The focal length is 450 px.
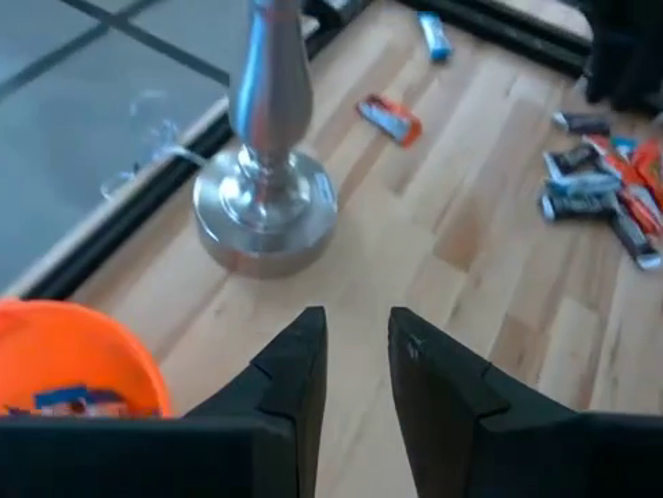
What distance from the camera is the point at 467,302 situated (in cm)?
40.8

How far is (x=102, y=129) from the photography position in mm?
1614

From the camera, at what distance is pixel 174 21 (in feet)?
6.59

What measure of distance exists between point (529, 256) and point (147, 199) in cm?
36.9

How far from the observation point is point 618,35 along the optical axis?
0.37 m

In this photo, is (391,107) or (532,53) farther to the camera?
(532,53)

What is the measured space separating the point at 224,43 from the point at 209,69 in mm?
192

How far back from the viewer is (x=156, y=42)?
1.91 meters

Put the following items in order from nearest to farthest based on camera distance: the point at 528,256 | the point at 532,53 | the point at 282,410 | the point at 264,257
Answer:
the point at 282,410 → the point at 264,257 → the point at 528,256 → the point at 532,53

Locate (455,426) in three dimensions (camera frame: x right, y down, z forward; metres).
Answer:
(0.018, 0.026, 0.066)

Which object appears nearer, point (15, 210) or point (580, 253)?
point (580, 253)

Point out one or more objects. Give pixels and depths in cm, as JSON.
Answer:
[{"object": "orange cup", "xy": [15, 374], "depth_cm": 25.7}, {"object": "white-blue sweet", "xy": [78, 401], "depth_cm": 27.5}, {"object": "single orange-red sweet", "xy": [390, 121], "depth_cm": 50.4}]

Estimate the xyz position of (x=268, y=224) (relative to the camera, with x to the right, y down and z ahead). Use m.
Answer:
(-0.053, -0.020, 0.374)

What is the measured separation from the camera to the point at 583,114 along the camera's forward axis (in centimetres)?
56.1

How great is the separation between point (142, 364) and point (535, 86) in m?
0.59

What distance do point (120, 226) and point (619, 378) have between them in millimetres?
450

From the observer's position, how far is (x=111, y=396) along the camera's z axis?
0.905 ft

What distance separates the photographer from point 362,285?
1.317 ft
